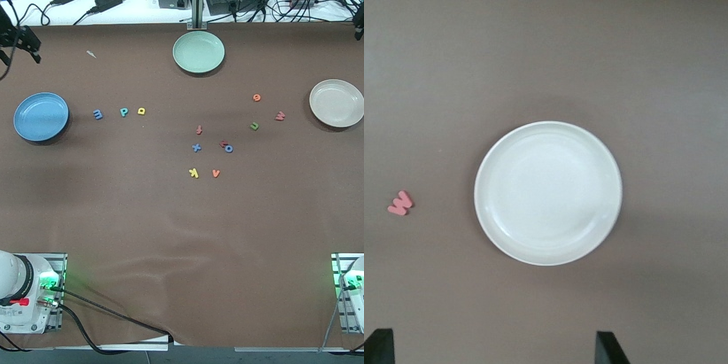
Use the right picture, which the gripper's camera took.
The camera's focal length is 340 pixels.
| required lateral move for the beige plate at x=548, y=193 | right |
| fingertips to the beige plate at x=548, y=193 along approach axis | 13 in |
